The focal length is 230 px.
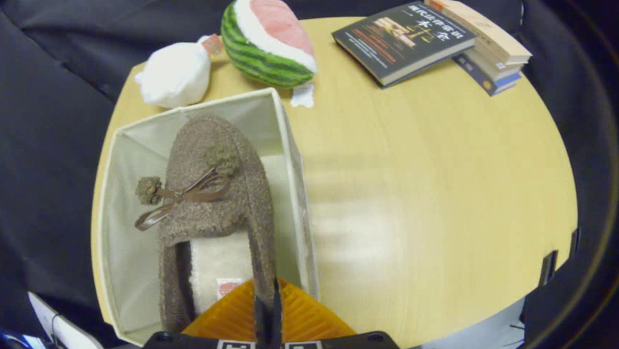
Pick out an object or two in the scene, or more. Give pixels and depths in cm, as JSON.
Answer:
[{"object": "round light-wood table", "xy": [441, 202], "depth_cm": 30.8}, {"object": "dark-covered book", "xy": [402, 41], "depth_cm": 34.5}, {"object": "plush watermelon slice", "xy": [267, 42], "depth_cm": 29.5}, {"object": "white plush toy", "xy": [174, 74], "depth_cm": 31.3}]

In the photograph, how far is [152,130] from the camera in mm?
218

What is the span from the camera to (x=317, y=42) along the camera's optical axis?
44.8 cm

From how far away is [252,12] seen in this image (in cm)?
29.6

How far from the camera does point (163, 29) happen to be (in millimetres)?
460

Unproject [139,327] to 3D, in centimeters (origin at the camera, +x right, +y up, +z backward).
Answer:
(-16.8, -18.8, -13.7)

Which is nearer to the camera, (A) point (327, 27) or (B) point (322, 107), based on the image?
(B) point (322, 107)

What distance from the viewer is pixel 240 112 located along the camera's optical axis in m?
0.22

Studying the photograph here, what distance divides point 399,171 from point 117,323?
0.42m

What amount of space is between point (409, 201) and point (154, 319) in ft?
1.24

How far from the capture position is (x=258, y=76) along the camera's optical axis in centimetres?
33.7

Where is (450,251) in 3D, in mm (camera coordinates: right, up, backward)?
(216, -127, -281)

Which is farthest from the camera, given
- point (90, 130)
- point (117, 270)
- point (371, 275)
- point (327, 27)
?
point (90, 130)

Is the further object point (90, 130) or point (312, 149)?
point (90, 130)

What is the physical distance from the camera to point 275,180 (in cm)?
32.0

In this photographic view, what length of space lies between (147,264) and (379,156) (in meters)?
0.35

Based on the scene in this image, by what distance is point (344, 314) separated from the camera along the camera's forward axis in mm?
264

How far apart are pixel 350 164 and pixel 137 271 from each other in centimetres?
32.1
